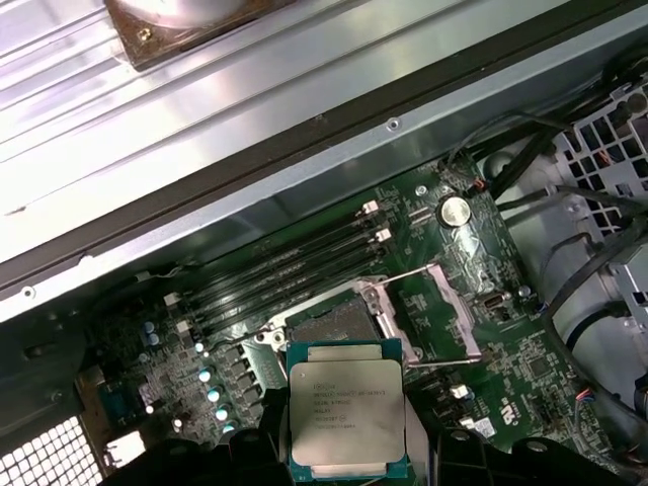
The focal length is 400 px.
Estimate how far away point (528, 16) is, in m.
0.301
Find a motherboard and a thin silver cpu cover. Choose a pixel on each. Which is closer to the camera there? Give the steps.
Motherboard: at (412, 260), depth ≈ 28.2 cm
Thin silver cpu cover: at (347, 404), depth ≈ 14.5 cm
Compare the depths: 14.5 < 28.2
Closer: thin silver cpu cover
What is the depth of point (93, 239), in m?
0.136
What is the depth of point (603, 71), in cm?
24.7
